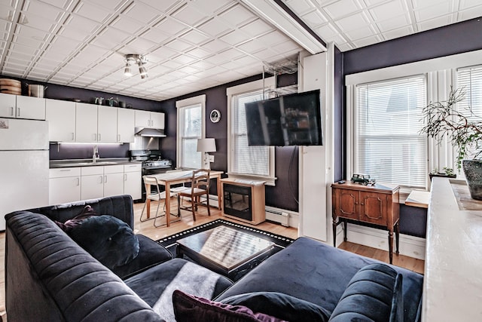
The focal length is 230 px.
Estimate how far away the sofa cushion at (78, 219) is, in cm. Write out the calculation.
Opposite edges: (59, 227), (93, 210)
True size ~ 30.0 cm
Size in pixels = sqrt((93 - 59)**2 + (227 - 210)**2) = 38 px
Distance from the camera = focal length * true size / size in pixels = 230 * 30.0 / 38 = 181.6 cm
